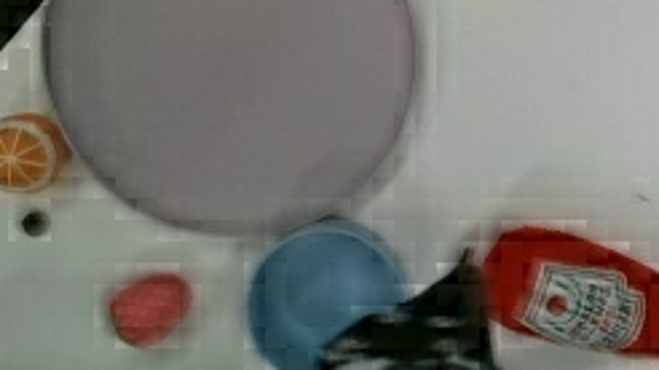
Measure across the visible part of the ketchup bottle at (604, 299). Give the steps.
Real size: about 6.6 cm
Edge pixels: (591, 347), (617, 254)
Size in the image = sqrt((617 - 591)^2 + (347 - 254)^2) = 97 px
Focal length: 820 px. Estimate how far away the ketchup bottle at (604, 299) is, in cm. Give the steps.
Depth = focal length * real size / size in the image = 820 * 6.6 / 97 = 55.8 cm
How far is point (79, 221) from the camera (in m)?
0.582
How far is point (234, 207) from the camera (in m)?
0.563
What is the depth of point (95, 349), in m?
0.577
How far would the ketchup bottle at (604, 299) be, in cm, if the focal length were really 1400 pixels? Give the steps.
Depth = focal length * real size / size in the image = 1400 * 6.6 / 97 = 95.3 cm
